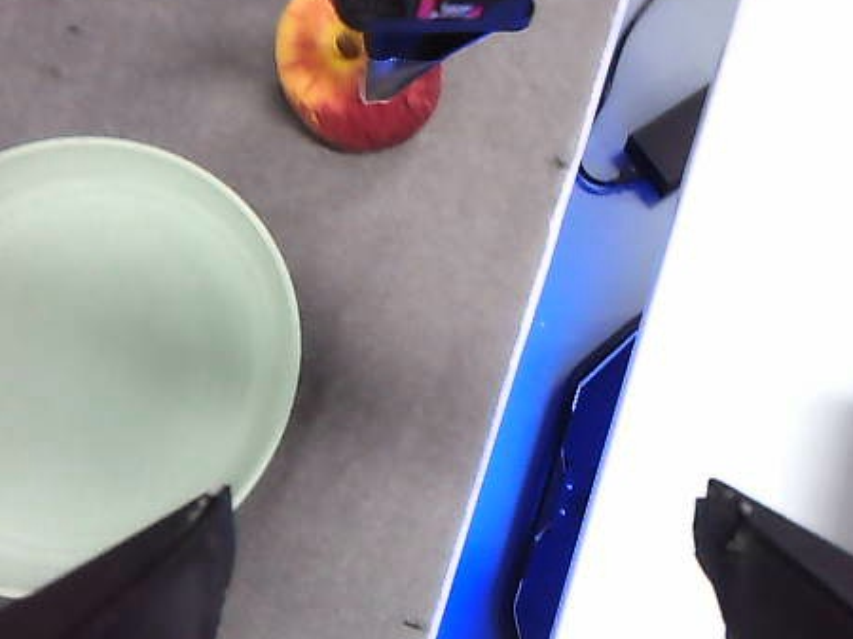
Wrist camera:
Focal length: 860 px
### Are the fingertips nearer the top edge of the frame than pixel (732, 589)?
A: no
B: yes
B: yes

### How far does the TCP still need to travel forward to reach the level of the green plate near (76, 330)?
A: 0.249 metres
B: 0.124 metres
A: 0.249 metres

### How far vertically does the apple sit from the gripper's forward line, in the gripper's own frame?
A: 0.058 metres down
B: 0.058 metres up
B: 0.058 metres up

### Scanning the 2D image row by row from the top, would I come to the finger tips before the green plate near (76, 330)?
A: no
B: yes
A: no

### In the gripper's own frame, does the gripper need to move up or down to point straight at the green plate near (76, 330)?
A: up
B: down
B: down

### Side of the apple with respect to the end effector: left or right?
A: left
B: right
A: left

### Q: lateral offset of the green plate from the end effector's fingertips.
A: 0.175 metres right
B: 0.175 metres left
B: 0.175 metres left

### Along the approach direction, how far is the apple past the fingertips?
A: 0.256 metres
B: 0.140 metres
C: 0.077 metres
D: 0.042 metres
A: 0.256 metres

